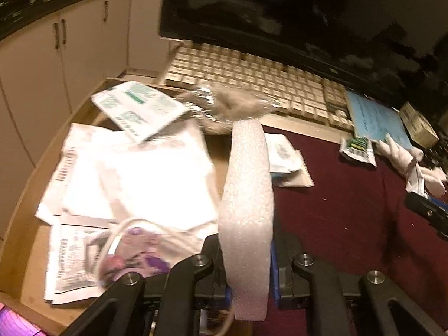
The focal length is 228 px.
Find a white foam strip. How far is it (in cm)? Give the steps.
Position in the image: (250, 187)
Endpoints: (218, 218), (272, 221)
Apparent size = √((272 − 218)² + (221 − 218)²) = 54 px
Real size ≈ 1.6 cm
Distance = focal length × real size / apparent size = 228 × 1.6 / 54 = 6.8 cm
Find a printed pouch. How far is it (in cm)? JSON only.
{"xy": [135, 254], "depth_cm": 12.8}
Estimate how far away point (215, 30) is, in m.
0.373
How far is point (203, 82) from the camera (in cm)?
34.1
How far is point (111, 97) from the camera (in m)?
0.234
